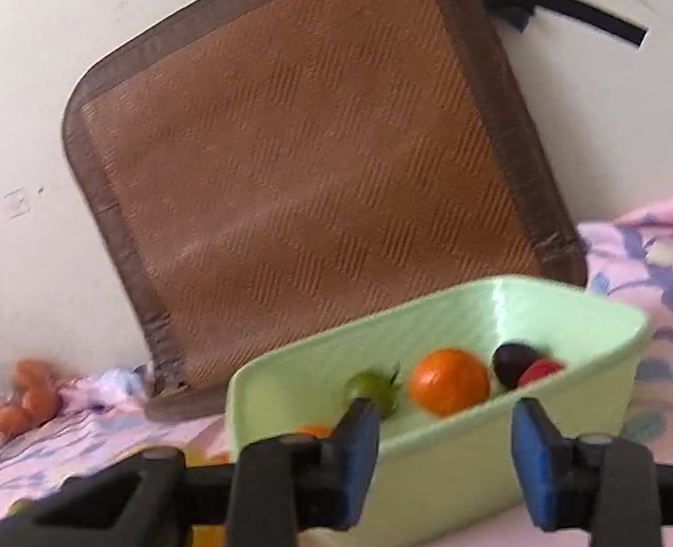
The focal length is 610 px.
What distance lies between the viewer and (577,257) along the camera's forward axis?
0.442 meters

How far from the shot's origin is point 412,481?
20.3 centimetres

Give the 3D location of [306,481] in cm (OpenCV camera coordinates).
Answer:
(-0.5, 3.3, 9.5)

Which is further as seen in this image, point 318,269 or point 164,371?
point 164,371

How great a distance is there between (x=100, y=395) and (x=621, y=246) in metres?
0.486

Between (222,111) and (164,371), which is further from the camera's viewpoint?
(164,371)

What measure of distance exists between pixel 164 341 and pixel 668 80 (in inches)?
19.50

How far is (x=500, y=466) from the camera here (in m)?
0.210

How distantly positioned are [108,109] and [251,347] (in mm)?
248

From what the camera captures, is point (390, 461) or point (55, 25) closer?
point (390, 461)

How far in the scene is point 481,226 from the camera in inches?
18.23

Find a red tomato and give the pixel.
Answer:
[540,371]

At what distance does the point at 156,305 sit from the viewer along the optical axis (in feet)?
1.833

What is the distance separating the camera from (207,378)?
0.525 meters

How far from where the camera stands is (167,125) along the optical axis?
0.510 meters

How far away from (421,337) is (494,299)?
1.92 inches

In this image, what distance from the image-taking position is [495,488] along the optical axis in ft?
0.706

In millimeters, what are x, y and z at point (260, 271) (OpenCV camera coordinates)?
(-64, -1, 519)

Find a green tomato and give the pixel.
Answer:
(374, 388)

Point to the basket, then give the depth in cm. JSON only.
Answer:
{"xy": [455, 481], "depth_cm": 20.8}
